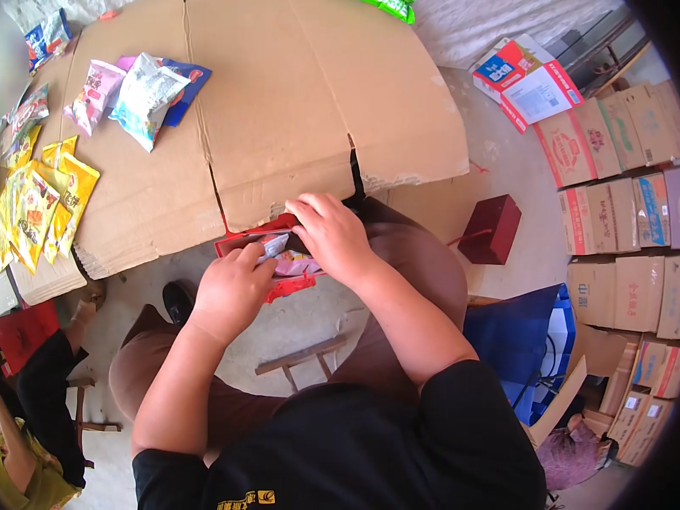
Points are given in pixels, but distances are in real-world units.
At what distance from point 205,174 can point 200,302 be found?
7.13 inches

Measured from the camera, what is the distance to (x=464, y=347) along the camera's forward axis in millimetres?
356

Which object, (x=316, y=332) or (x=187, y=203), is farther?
(x=316, y=332)

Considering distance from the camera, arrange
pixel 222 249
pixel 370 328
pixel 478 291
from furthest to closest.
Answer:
pixel 478 291 > pixel 370 328 > pixel 222 249

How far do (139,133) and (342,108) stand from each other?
1.078ft

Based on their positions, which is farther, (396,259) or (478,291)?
(478,291)

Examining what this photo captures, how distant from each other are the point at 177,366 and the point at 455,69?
1.64m

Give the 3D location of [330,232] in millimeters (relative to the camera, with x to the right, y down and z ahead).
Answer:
(-12, -29, 339)

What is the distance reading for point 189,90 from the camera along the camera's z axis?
0.29m

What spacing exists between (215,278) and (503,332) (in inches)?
22.57

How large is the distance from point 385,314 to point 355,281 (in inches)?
2.53

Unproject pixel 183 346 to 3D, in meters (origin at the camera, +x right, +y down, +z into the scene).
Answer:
(-0.192, 0.118, 0.269)

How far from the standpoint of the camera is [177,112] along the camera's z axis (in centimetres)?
29.3

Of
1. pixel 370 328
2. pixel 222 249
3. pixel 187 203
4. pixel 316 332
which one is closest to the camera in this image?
pixel 187 203

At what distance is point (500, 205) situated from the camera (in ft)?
2.93

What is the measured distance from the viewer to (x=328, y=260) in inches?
13.96

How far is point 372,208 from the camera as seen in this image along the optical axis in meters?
0.66

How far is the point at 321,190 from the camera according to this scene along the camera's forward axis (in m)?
0.42

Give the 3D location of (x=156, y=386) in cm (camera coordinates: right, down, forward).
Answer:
(-23.5, 18.0, 25.1)

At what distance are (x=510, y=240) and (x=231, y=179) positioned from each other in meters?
0.97

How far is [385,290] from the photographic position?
1.165 ft

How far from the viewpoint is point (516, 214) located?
88.1 centimetres
